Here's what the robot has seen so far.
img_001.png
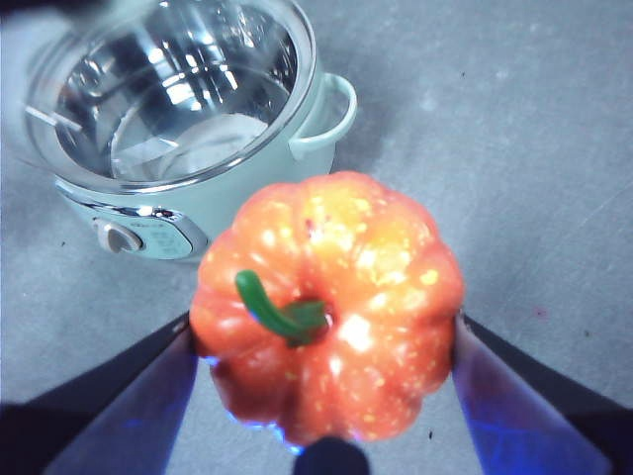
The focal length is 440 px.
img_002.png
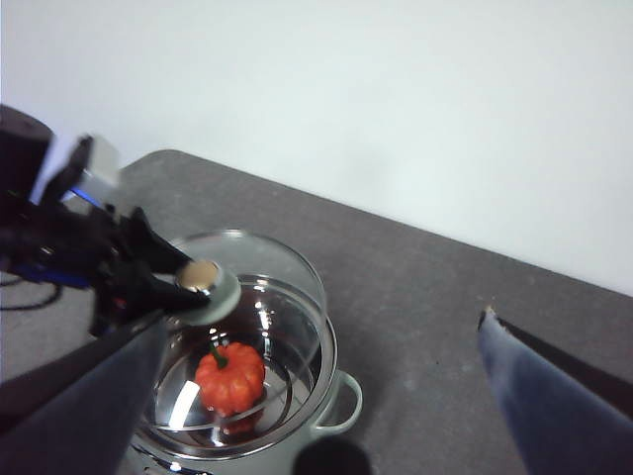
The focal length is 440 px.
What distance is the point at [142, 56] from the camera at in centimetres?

98.7 centimetres

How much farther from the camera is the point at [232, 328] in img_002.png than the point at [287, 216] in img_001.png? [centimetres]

47.7 centimetres

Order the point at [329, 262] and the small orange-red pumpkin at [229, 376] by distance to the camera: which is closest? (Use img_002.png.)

the small orange-red pumpkin at [229, 376]

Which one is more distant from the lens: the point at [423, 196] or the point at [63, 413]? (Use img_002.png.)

the point at [423, 196]

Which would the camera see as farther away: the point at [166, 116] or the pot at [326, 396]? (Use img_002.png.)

the point at [166, 116]

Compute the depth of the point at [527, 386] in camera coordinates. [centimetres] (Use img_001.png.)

7.7 centimetres

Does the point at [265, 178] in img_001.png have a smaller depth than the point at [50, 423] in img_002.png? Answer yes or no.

no

